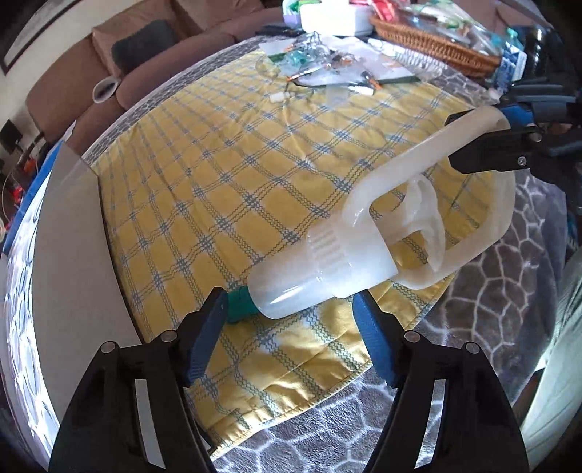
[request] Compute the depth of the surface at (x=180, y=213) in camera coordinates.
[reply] 19.2cm
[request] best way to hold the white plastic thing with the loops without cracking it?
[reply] gently, around the thick barrel
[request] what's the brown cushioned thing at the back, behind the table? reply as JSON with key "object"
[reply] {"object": "sofa"}
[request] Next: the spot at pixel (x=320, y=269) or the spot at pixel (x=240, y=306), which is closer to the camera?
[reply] the spot at pixel (x=320, y=269)
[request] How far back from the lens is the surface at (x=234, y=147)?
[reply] 22.4cm
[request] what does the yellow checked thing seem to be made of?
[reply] woven fabric
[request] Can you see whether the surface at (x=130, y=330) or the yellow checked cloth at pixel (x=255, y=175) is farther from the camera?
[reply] the yellow checked cloth at pixel (x=255, y=175)
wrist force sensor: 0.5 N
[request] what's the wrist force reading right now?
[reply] 0.5 N
